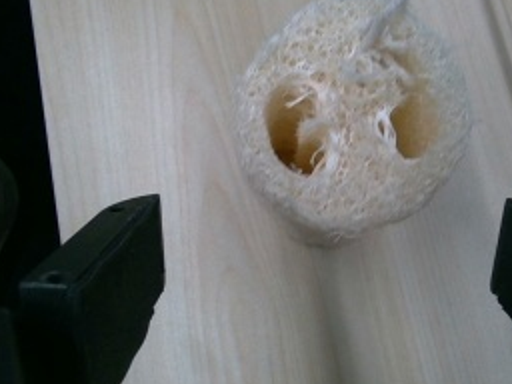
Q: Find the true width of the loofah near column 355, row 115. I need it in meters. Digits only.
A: 0.057
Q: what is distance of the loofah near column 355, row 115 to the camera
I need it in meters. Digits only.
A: 0.106
